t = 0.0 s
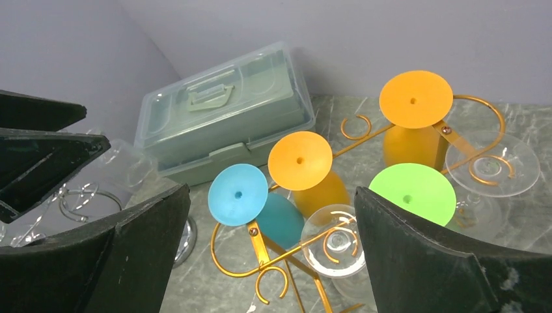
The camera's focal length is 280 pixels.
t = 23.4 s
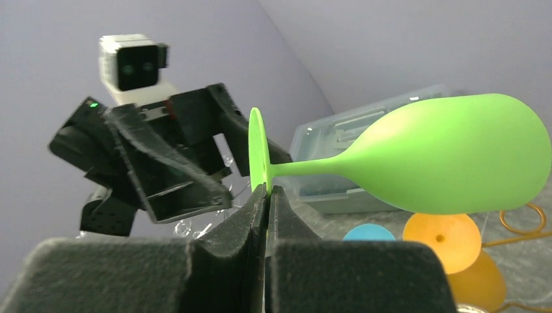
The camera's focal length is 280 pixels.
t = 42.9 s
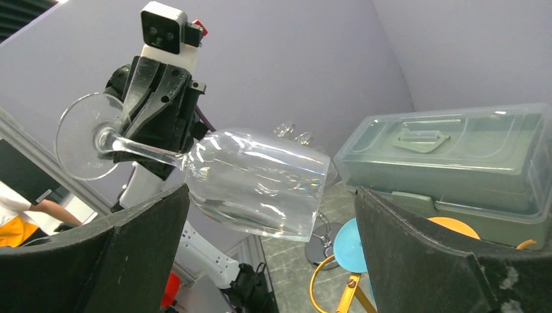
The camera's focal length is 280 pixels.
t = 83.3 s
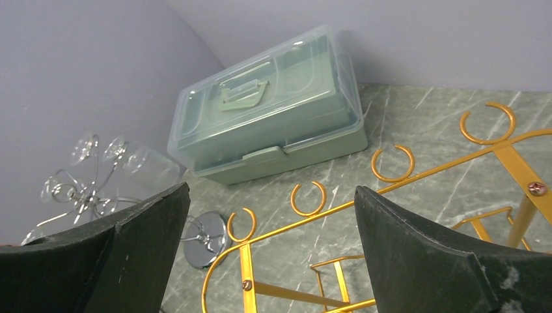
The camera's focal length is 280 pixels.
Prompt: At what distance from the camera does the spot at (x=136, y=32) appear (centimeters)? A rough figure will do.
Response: It's 74 centimetres away.

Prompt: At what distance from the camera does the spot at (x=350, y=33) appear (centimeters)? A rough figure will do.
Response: 60 centimetres or so.

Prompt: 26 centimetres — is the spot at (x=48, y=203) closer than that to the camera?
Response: No

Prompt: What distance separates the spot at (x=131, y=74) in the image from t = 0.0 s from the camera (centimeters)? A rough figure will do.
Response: The depth is 85 centimetres.

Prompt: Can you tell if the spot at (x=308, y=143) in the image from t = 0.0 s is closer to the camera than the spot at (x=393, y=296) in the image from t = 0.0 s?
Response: No

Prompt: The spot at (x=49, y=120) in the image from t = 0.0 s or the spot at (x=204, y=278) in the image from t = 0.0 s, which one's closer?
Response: The closer one is the spot at (x=49, y=120) in the image from t = 0.0 s.

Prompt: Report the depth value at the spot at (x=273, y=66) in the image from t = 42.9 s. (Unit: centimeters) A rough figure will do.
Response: Depth: 85 centimetres.

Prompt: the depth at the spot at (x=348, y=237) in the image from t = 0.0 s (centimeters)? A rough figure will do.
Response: It's 26 centimetres away.

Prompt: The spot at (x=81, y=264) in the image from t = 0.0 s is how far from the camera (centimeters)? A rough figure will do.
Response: It's roughly 7 centimetres from the lens.

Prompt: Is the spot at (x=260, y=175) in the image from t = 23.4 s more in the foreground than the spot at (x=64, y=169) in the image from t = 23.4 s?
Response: Yes

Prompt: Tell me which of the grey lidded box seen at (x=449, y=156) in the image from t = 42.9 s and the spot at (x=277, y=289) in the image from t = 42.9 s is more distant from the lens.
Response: I think the spot at (x=277, y=289) in the image from t = 42.9 s.

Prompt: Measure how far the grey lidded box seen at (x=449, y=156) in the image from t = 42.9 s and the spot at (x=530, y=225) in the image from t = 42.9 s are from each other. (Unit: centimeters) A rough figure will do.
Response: Around 17 centimetres, point to point.

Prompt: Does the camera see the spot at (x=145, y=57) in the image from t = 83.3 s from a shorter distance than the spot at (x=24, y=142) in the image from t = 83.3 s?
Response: No

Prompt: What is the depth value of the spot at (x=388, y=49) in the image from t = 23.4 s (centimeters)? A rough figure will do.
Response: Close to 68 centimetres.

